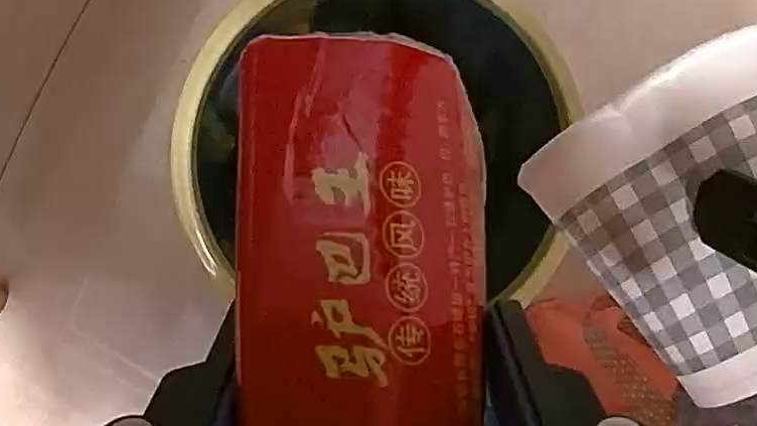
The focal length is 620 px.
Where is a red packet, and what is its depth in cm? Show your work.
Location: (358, 140)
Endpoints: (237, 294), (482, 296)
Span in pixels = sqrt((482 - 237)^2 + (296 - 294)^2) = 245 px
Real span ≈ 4.3 cm
Distance from the camera = focal length * real span / span in pixels = 620 * 4.3 / 245 = 10.9 cm
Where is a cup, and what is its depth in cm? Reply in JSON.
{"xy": [616, 181], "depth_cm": 15.9}
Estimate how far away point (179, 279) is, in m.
0.629
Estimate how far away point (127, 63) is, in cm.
61.2
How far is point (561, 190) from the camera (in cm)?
16.8
